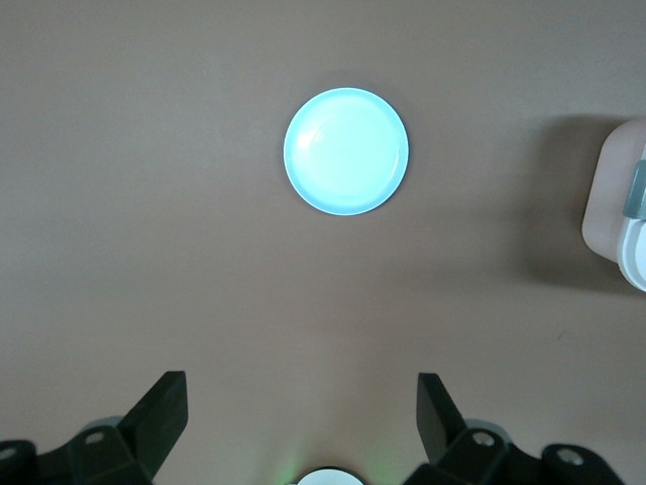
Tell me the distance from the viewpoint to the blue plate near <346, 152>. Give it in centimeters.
59.5

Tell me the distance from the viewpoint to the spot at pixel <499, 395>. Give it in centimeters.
66.0

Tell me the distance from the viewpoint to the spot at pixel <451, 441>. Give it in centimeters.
11.4

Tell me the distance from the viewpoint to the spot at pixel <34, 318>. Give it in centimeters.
70.7

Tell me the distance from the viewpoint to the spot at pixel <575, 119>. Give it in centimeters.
56.1

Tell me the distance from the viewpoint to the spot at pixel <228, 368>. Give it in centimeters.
69.4

